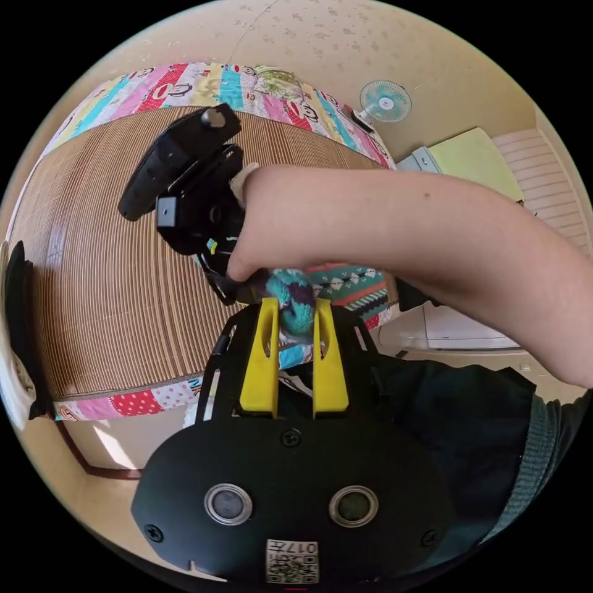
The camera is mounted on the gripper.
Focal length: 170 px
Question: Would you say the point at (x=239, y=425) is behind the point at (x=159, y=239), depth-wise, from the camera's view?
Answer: No.

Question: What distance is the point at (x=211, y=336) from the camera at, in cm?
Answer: Around 30.7 centimeters.

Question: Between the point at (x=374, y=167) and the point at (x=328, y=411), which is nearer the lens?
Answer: The point at (x=328, y=411), by the look of it.

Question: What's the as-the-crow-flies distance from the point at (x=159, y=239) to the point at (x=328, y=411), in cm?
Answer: About 38.6 centimeters apart.

